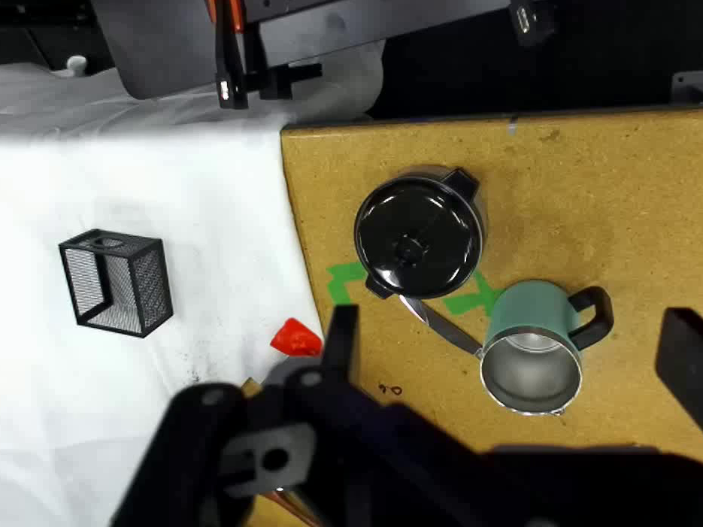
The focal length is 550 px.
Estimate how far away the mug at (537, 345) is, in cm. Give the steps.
Actual size ~ 12.8 cm
Edges: (506, 407), (565, 292)
Apparent size = sqrt((565 - 506)**2 + (407 - 292)**2) = 129 px
Distance = focal length * actual size / apparent size = 550 * 12.8 / 129 = 54.6 cm
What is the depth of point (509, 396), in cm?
52.5
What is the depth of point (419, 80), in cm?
121.3
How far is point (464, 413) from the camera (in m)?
0.682
